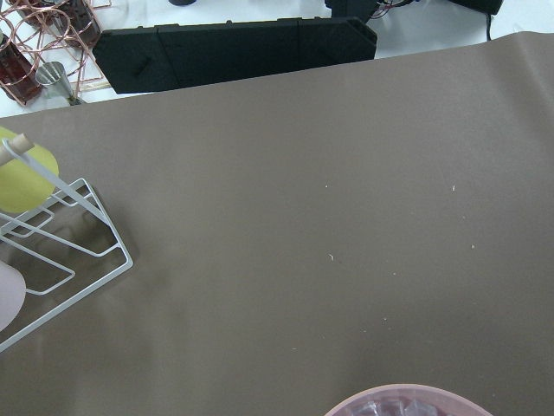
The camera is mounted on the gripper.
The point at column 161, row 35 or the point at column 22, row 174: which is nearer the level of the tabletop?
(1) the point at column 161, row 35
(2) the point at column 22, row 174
1

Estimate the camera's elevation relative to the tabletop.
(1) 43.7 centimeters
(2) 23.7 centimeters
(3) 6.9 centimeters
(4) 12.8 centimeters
1

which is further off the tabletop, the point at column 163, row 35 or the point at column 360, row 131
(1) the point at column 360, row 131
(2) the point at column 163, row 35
2

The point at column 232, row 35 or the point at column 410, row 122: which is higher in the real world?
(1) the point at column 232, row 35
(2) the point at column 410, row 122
1

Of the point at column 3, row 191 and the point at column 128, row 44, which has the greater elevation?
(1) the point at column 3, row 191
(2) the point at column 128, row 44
1

